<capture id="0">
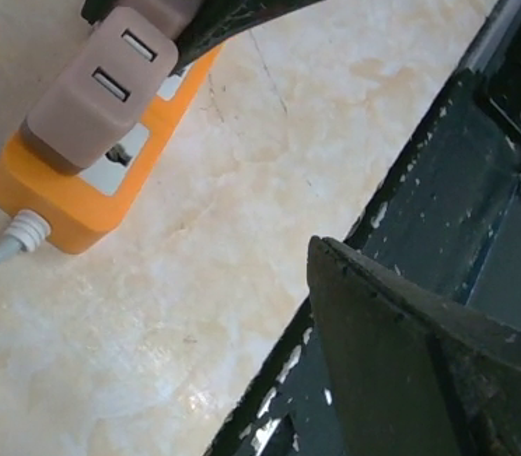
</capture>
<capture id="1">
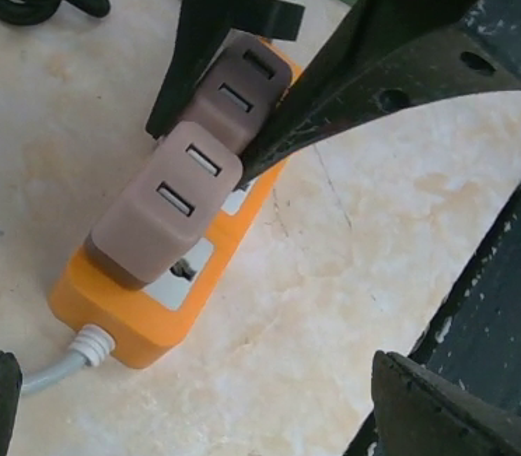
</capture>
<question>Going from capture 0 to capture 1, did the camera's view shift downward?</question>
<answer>no</answer>
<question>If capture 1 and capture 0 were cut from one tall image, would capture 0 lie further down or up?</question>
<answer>down</answer>
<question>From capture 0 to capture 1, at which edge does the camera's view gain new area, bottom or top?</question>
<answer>top</answer>
